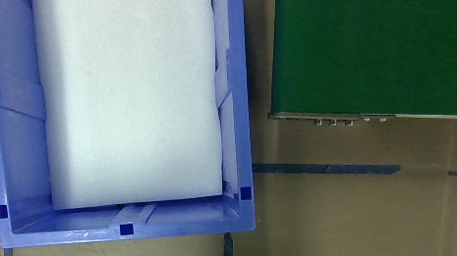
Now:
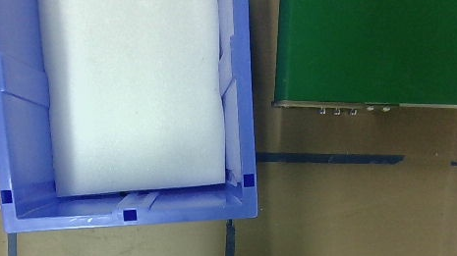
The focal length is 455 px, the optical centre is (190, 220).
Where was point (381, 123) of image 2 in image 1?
[378, 133]
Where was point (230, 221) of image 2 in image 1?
[227, 234]
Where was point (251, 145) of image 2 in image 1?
[248, 158]
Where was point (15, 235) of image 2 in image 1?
[11, 250]
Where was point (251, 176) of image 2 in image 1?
[248, 188]
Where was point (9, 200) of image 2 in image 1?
[4, 215]
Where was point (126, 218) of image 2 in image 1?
[122, 232]
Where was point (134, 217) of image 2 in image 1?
[130, 231]
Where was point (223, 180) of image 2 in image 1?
[220, 192]
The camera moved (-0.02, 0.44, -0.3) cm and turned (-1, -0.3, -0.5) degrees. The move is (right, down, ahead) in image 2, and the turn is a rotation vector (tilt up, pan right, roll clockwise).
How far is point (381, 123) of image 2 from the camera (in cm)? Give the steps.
Same point in image 1: (378, 133)
Lens distortion: small
With the camera's turn undone = (378, 133) rotated by (1, 0.3, 0.5) degrees = (382, 126)
Parallax in y = 126 - 123 = 3 px, too small to triangulate
Depth ~ 48.2 cm
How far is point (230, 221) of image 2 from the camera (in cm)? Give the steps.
Same point in image 1: (227, 234)
Lens distortion: small
With the camera's turn undone = (227, 234) rotated by (1, 0.3, 0.5) degrees = (229, 226)
Parallax in y = 226 - 221 = 5 px, too small to triangulate
Depth ~ 49.9 cm
